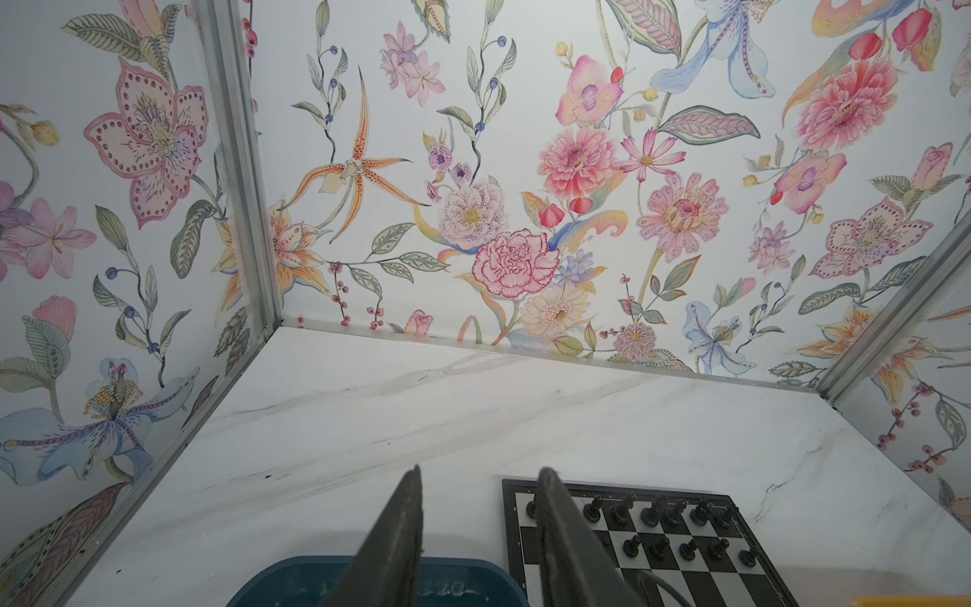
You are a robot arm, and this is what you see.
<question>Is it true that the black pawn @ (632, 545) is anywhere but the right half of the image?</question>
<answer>no</answer>
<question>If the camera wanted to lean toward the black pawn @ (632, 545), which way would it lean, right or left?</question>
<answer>right</answer>
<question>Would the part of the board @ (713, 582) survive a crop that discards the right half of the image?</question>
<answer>no</answer>
